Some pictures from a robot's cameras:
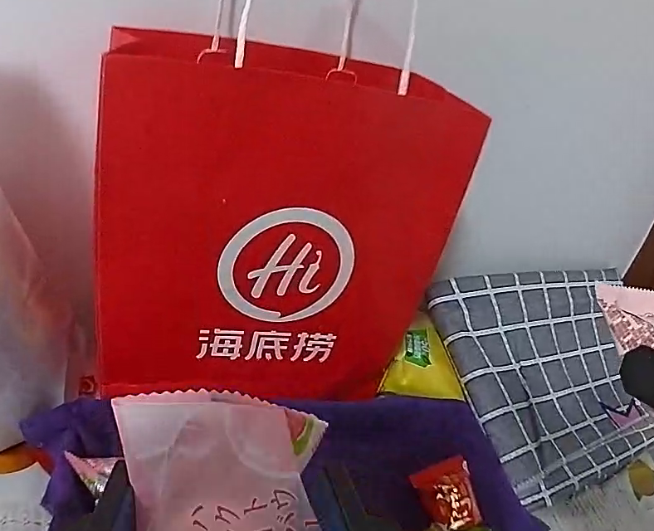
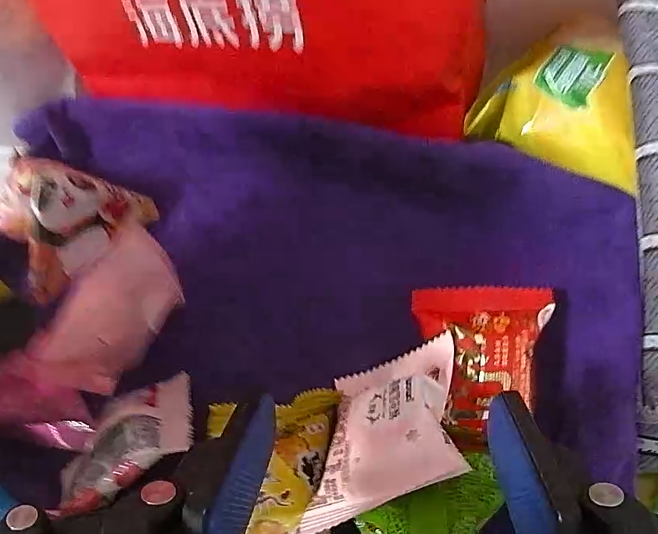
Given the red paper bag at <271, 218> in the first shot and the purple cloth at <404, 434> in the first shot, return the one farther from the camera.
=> It would be the purple cloth.
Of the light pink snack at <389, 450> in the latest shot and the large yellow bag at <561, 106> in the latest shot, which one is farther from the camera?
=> It would be the large yellow bag.
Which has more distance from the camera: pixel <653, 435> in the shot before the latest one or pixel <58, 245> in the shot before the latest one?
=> That would be pixel <653, 435> in the shot before the latest one.
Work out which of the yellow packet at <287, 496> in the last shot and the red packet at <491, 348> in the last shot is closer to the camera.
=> The yellow packet is closer.
